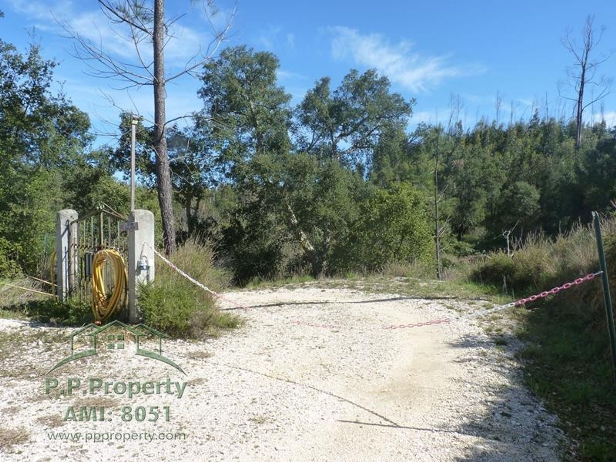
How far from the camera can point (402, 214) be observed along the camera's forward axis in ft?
67.8

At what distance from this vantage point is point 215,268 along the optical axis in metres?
9.87

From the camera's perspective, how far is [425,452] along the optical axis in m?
3.57

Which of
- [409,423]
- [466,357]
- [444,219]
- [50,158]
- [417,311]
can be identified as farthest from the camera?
[444,219]

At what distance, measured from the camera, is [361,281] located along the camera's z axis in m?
12.5

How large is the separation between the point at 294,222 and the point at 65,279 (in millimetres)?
13864

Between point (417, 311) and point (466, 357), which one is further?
point (417, 311)

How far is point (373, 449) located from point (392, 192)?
18659mm

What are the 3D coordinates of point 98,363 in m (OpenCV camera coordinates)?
(-2.32, 1.46, 5.12)

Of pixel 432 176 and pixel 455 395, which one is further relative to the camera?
pixel 432 176

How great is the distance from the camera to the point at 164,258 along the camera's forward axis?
700cm

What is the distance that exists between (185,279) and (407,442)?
13.9 feet

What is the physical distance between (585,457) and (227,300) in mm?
6916

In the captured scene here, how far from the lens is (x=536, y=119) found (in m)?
55.2

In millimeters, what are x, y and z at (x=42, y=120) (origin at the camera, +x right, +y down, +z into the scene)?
(-10266, -4274, 17891)

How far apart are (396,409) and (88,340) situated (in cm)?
388

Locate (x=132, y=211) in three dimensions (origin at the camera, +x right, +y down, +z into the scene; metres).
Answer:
(-2.43, -0.26, 6.41)

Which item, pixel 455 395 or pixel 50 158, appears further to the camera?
pixel 50 158

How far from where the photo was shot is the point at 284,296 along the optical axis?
34.2ft

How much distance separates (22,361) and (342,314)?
197 inches

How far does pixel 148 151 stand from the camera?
52.9 ft

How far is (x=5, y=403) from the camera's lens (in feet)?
13.4

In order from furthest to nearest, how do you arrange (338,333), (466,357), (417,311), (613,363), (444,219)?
(444,219)
(417,311)
(338,333)
(466,357)
(613,363)
